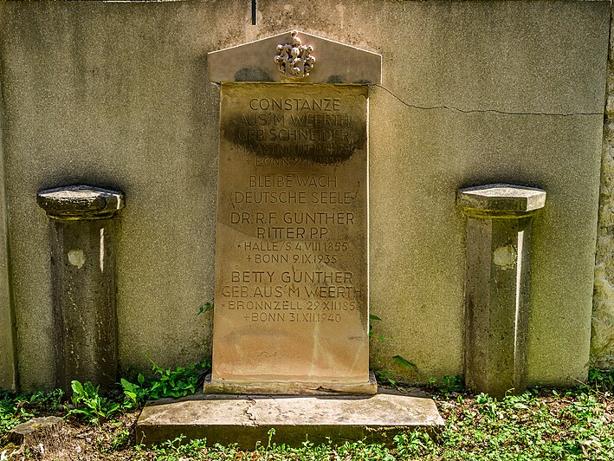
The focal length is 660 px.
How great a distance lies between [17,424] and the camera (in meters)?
3.78

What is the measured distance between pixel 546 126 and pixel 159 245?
2.58 metres

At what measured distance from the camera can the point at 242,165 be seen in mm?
3878

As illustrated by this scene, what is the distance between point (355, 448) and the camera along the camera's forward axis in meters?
3.58

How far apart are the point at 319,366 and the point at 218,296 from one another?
2.46 ft

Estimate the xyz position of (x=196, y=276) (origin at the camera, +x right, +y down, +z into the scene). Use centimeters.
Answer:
(-72, 30, 429)

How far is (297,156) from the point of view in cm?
389

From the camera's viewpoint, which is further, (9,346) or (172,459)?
(9,346)

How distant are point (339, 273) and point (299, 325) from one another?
400 mm

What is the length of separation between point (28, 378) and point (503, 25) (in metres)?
3.80

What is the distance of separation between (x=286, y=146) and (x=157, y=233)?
41.5 inches

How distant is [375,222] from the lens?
4.26 m

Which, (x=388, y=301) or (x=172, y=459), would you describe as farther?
(x=388, y=301)

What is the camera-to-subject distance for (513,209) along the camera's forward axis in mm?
3888

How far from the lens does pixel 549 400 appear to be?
4205mm

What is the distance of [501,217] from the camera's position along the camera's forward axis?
13.0ft

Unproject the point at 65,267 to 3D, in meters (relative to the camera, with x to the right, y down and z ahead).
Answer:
(-1.46, 0.22, 3.96)

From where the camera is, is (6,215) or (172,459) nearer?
(172,459)

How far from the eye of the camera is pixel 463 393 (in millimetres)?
4245

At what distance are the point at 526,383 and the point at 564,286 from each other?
69 centimetres

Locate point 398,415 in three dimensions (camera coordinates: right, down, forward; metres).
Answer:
(0.52, 1.05, 3.75)
